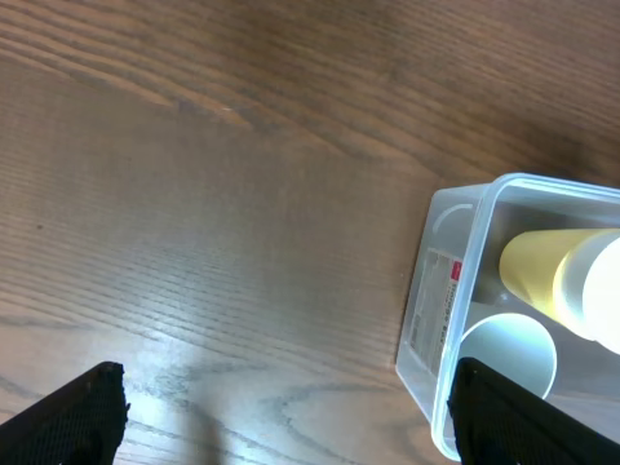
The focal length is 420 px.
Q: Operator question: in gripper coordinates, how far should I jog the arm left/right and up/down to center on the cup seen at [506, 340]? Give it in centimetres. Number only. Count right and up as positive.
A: 15.7, -12.0
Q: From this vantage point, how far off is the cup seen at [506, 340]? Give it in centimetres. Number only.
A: 28.6
